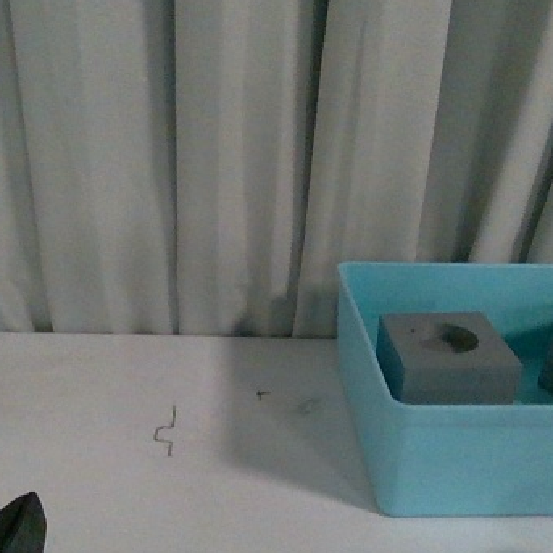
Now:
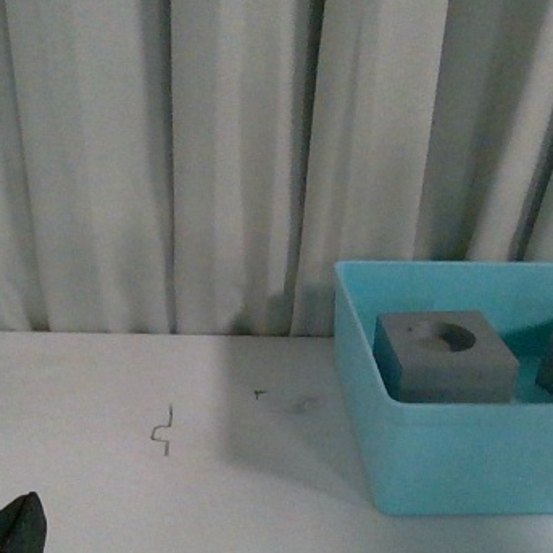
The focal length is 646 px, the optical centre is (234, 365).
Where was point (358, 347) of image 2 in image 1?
[361, 348]
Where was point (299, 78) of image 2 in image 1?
[302, 79]
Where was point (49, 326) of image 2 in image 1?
[52, 327]
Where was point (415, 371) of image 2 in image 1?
[417, 372]
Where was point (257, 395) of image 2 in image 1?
[260, 396]
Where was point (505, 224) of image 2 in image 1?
[507, 227]
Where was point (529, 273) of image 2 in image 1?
[532, 275]
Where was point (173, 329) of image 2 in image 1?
[176, 330]
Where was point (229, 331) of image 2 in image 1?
[232, 332]
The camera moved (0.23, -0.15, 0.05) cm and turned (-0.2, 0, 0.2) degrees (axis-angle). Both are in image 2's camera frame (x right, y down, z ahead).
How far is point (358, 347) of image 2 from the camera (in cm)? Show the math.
Same point in image 1: (361, 348)
Lens distortion: small
Corrected for the turn = (361, 348) rotated by (0.2, 0, -0.2) degrees = (361, 345)
Shift in x = 361 - 358 = 3 px, too small to triangulate
Depth ≈ 50.1 cm
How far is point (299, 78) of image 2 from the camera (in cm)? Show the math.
Same point in image 1: (302, 79)
Lens distortion: small
Corrected for the turn = (302, 79) rotated by (0.2, 0, -0.2) degrees = (301, 76)
Shift in x = 301 - 299 = 2 px, too small to triangulate
Depth ≈ 53.3 cm
